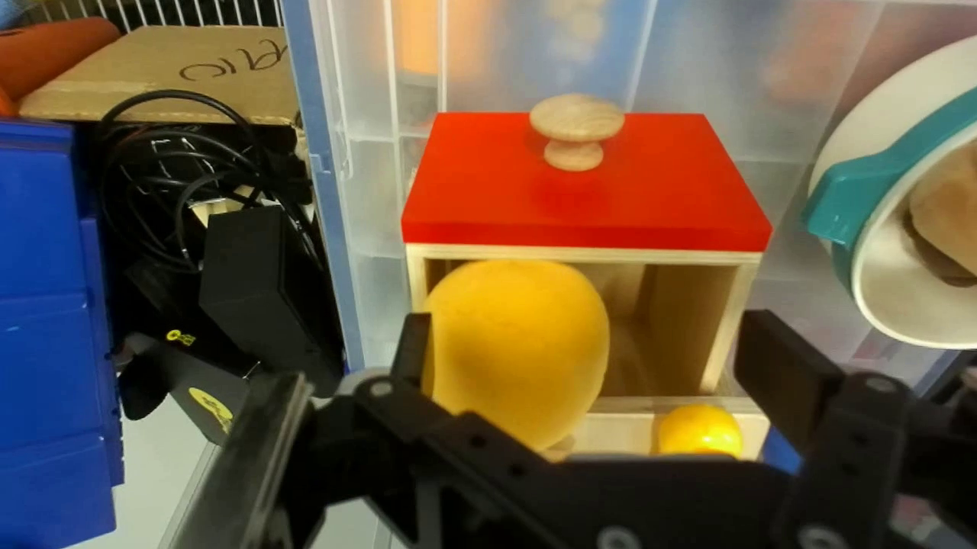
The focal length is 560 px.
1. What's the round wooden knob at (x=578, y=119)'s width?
1 inch
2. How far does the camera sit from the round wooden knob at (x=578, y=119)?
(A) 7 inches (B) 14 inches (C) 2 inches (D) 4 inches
A
